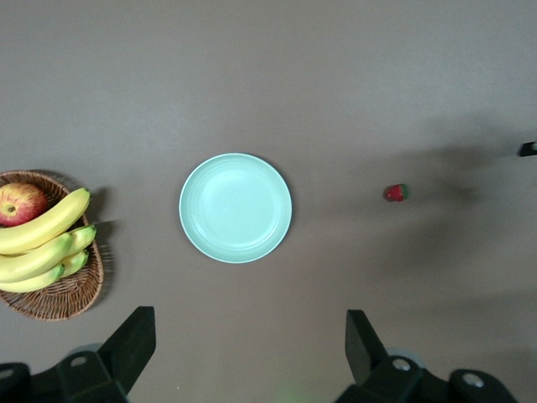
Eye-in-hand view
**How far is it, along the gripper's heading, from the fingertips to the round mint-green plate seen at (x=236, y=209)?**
The axial distance from the jaws to the round mint-green plate seen at (x=236, y=209) is 43.4 cm.

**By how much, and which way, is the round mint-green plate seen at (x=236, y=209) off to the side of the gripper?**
With respect to the gripper tips, the lateral displacement of the round mint-green plate seen at (x=236, y=209) is 5.4 cm left.

